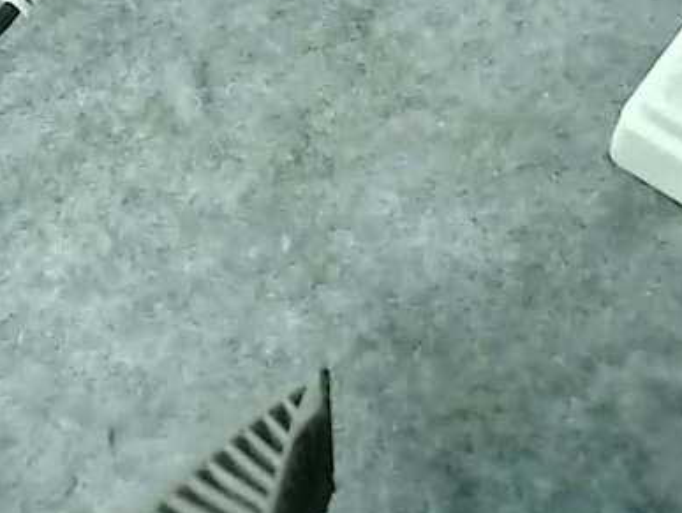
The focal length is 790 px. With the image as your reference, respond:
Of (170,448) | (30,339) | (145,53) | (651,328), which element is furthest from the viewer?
(145,53)

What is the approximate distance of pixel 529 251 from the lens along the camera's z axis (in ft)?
0.555

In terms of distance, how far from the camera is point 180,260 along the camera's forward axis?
196 mm

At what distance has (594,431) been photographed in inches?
5.98

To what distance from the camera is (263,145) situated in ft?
0.658

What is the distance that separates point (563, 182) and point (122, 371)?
10.9cm

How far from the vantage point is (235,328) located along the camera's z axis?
0.605ft

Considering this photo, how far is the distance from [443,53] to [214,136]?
0.202ft

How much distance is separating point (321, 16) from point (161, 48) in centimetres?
4.6

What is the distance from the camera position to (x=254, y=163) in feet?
0.654

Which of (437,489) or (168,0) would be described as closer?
(437,489)

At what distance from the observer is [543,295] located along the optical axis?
165mm

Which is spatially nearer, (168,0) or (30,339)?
(30,339)

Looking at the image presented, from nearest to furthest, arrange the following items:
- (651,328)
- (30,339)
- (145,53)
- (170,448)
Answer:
(651,328), (170,448), (30,339), (145,53)

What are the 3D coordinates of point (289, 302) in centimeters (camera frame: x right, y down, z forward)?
(-1.2, 1.0, 18.3)

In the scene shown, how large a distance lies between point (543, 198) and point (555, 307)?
0.025 meters

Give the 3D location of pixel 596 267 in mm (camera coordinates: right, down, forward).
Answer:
(54, 2, 163)

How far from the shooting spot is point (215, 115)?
20.8 centimetres

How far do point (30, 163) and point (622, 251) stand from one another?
15.5 cm

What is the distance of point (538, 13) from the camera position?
0.622 feet

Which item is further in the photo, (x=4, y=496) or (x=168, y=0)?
(x=168, y=0)

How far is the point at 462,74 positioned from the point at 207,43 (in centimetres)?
7.2

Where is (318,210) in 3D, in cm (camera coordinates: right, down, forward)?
(-0.5, -1.1, 18.9)
